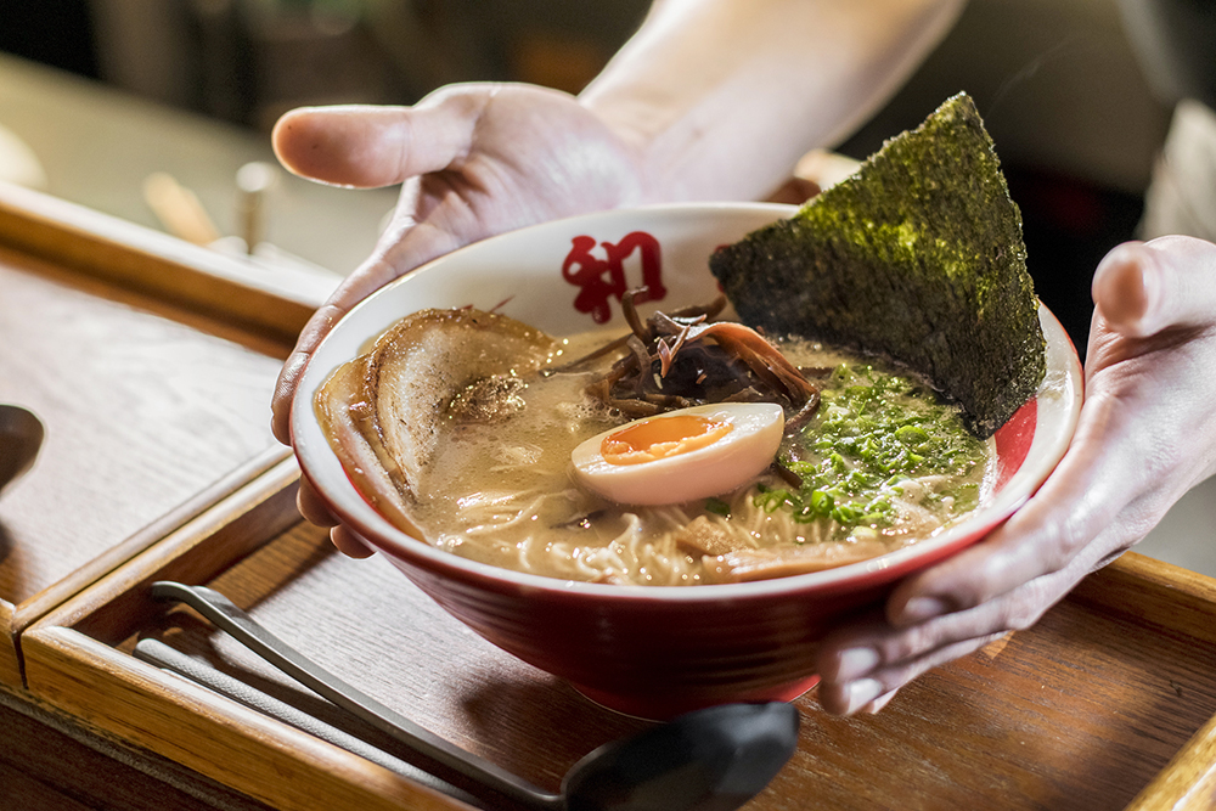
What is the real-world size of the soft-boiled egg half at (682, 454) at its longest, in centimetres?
5.9

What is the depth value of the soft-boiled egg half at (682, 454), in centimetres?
43.1

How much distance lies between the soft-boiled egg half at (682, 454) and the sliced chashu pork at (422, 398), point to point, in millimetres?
82

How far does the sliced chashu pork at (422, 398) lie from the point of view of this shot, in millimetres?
459

